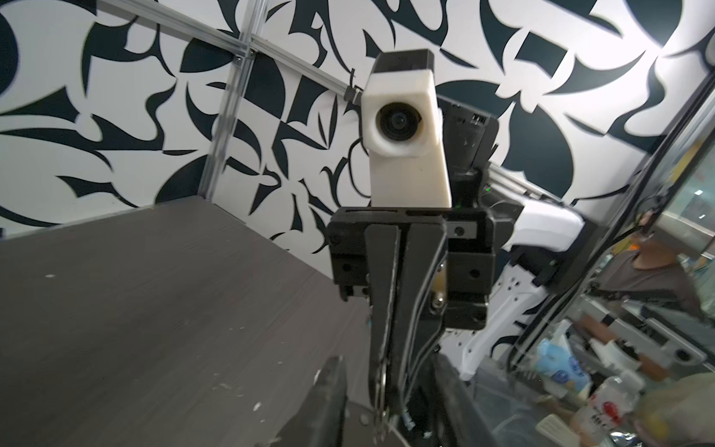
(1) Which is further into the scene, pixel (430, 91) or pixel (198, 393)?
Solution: Pixel (198, 393).
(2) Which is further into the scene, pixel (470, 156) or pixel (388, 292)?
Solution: Pixel (470, 156).
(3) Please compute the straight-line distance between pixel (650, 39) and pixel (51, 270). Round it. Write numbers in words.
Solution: One hundred nineteen centimetres.
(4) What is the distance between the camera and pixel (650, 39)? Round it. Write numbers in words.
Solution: Fifty-two centimetres.
